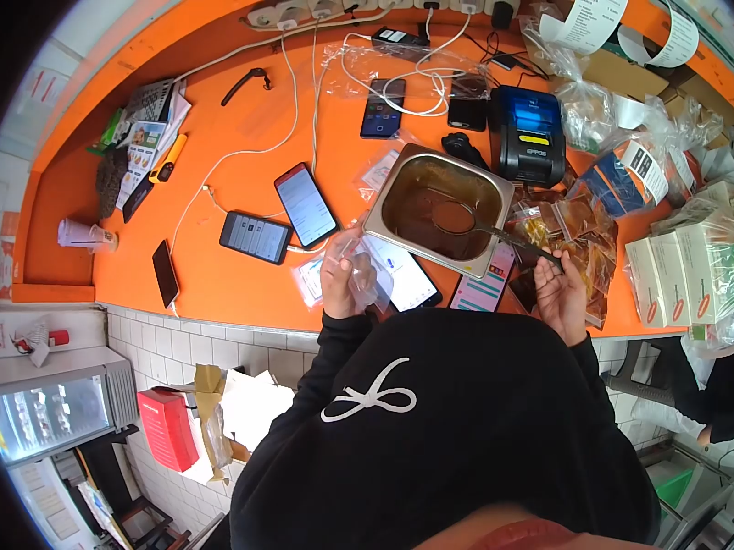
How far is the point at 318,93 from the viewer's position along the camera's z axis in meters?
0.522

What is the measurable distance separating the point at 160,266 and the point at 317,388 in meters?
0.517

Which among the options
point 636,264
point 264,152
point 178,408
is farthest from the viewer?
point 178,408

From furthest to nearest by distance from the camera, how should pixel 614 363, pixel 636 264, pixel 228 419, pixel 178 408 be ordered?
pixel 614 363
pixel 228 419
pixel 178 408
pixel 636 264

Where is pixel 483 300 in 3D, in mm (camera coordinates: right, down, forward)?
(185, 40, 422)

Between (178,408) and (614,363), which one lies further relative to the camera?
(614,363)

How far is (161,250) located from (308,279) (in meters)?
0.426

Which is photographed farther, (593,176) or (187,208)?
(187,208)

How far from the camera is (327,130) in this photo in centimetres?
51.1

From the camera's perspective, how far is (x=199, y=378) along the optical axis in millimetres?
824

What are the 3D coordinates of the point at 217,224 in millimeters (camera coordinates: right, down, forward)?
(-315, -108, 523)

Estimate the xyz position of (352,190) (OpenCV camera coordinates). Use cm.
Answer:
(-2.9, -15.1, 48.6)

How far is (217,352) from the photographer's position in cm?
138.4

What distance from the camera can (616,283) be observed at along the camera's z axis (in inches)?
14.77

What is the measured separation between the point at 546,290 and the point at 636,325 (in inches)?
11.27

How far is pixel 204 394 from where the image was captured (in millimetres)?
807

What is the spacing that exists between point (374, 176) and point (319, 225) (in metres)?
0.129

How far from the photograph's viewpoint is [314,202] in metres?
0.487

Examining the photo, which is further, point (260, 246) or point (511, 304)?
point (260, 246)

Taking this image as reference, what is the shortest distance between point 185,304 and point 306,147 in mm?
412

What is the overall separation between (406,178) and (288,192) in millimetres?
230

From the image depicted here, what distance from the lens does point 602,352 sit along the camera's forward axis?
1.008 meters

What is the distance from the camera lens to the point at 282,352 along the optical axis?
4.367 feet
